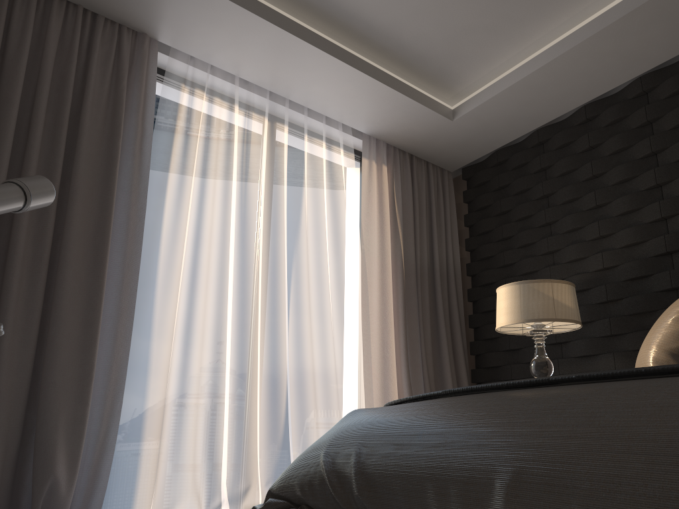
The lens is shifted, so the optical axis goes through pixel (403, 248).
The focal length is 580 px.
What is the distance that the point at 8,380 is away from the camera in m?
2.23

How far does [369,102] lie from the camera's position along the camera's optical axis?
3.74 meters

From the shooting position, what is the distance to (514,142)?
14.4 ft

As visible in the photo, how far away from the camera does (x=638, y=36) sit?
314cm

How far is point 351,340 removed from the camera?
12.1ft

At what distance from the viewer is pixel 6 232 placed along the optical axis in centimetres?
244

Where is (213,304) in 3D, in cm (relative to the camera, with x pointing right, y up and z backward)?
(-100, -29, -307)

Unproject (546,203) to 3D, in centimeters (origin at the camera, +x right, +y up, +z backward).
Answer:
(97, 31, -398)

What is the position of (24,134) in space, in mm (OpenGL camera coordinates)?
(-1673, 503, -2577)

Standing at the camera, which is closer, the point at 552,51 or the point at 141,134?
the point at 141,134

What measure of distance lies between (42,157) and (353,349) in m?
1.99

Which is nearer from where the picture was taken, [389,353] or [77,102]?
[77,102]

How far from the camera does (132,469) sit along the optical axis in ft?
8.55

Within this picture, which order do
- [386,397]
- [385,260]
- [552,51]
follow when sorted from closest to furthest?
[552,51] < [386,397] < [385,260]

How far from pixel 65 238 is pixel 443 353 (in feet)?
8.11

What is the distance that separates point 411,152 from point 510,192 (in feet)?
2.67

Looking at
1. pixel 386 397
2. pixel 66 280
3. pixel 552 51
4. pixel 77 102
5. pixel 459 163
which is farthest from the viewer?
pixel 459 163

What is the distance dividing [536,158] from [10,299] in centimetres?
315

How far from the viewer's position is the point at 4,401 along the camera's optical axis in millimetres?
2184

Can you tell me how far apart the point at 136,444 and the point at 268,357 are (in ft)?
2.71

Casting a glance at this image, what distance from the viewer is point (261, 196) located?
3378 mm

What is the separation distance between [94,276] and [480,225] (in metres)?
2.70

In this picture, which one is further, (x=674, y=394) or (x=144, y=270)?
(x=144, y=270)
